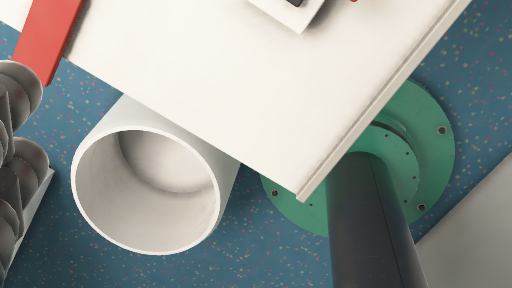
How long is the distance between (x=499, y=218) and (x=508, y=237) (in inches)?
2.80

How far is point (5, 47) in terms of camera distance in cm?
127.2

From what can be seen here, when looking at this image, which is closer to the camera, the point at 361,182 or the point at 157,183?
the point at 361,182

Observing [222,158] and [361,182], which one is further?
[222,158]

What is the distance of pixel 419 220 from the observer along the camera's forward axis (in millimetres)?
1393

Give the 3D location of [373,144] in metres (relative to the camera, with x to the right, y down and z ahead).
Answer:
(0.294, 0.001, 1.143)

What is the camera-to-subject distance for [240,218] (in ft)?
4.77

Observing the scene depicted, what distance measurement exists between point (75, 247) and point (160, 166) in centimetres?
48.6

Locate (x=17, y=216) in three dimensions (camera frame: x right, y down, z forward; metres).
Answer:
(-0.060, 0.018, 0.114)

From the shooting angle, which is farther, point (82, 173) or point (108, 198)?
point (108, 198)

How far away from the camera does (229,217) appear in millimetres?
1455

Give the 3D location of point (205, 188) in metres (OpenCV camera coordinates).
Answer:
(-0.153, 0.135, 1.388)

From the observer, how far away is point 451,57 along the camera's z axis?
1168 mm

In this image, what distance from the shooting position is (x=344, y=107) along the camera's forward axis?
0.40 metres

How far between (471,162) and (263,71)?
42.90 inches

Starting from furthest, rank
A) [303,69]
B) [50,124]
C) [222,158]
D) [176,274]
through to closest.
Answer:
[176,274]
[50,124]
[222,158]
[303,69]

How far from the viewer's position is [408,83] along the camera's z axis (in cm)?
116.2

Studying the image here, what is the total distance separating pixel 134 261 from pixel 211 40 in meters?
1.34

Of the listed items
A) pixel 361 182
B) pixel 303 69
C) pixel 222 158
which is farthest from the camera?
pixel 222 158

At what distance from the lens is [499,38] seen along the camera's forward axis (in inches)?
44.74

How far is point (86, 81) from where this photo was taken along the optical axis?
1294 mm

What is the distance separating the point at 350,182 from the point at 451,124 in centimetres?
40.9

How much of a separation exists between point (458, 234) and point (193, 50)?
113.3cm
